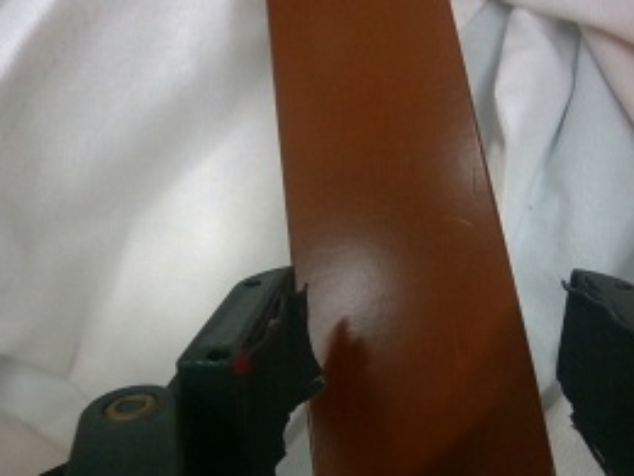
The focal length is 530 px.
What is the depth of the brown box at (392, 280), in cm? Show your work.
True span ≈ 4.6 cm
Opposite edges: (309, 289), (508, 268)
Span in pixels = √((508 - 309)² + (289 - 268)²) = 200 px
Depth = focal length × true span / span in pixels = 530 × 4.6 / 200 = 12.2 cm
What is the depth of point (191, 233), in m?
0.200
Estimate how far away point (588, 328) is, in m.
0.090
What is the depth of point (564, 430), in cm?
15.0
